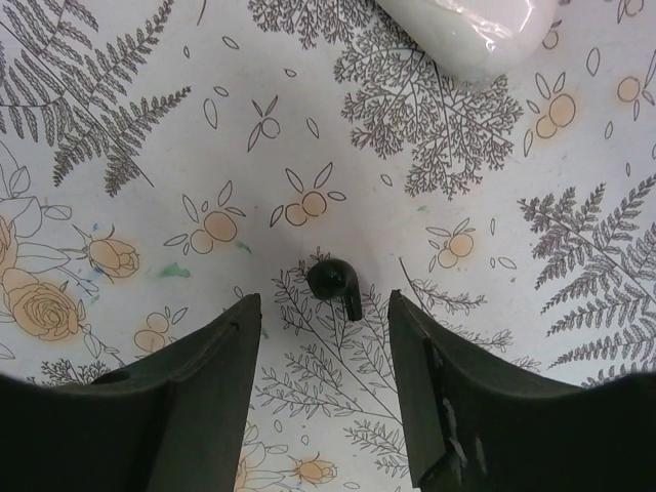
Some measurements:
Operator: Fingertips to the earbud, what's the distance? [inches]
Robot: about 0.4 inches
